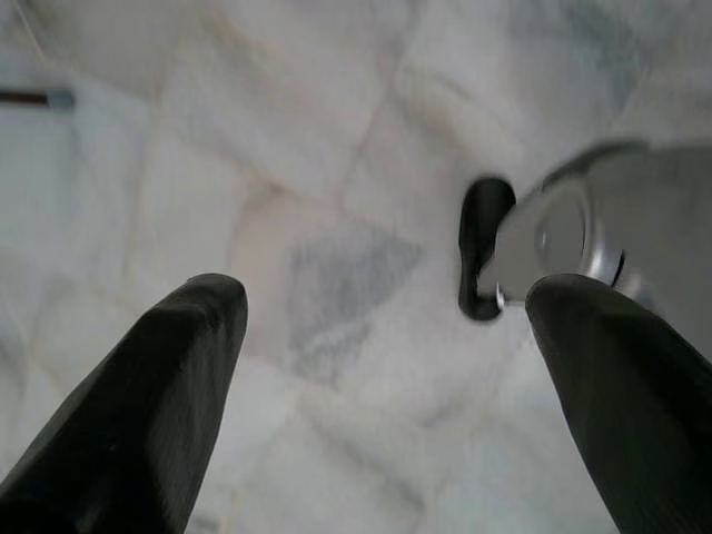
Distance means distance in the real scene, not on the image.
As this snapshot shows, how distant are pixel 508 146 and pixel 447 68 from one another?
0.403 feet

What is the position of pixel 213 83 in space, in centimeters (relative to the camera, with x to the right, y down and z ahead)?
(-18.5, -22.8, 56.9)

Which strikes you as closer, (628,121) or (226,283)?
(226,283)

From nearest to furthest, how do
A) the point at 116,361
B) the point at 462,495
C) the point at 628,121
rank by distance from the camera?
the point at 116,361
the point at 628,121
the point at 462,495

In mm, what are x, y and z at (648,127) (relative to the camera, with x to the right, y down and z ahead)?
(359, -171, 559)

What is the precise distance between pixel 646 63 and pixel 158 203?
0.641 meters

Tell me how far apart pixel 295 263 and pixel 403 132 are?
21.9 centimetres

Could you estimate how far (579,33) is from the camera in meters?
0.539

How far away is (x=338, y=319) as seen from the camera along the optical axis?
61.7cm

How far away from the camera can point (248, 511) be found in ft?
2.211

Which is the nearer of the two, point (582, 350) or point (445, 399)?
point (582, 350)

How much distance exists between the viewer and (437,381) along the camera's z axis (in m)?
0.625

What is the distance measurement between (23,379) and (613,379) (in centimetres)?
82.1

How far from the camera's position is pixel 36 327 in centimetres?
65.1

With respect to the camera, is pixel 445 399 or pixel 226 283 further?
pixel 445 399

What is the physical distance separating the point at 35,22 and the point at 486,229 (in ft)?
2.032

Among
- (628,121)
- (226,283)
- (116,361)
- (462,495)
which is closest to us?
(116,361)

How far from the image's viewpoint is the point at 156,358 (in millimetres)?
63

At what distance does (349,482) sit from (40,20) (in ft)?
2.417

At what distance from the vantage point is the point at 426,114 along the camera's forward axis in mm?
565

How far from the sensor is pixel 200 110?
1.890 feet

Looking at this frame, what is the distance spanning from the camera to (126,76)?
0.572 meters

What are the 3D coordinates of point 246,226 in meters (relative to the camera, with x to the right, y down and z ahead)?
(-0.150, -0.051, 0.601)
